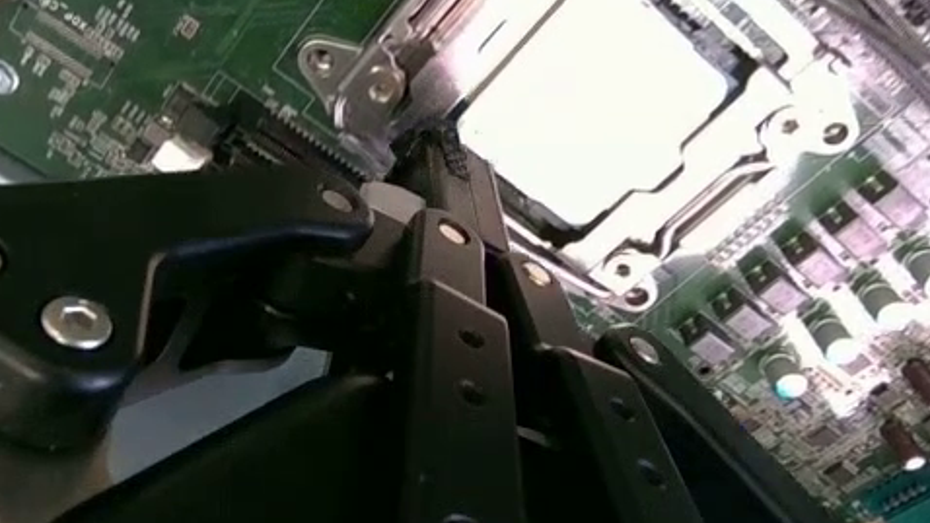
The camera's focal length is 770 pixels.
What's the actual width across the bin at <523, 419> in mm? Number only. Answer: No bin in this image.
